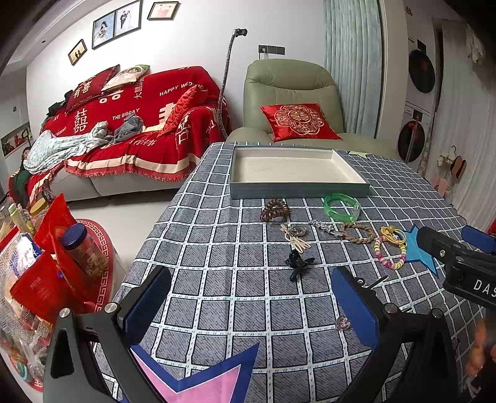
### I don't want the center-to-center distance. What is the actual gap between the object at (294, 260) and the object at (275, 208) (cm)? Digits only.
7

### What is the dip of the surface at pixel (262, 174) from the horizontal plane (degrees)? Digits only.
1

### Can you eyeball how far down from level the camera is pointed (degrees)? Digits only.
35

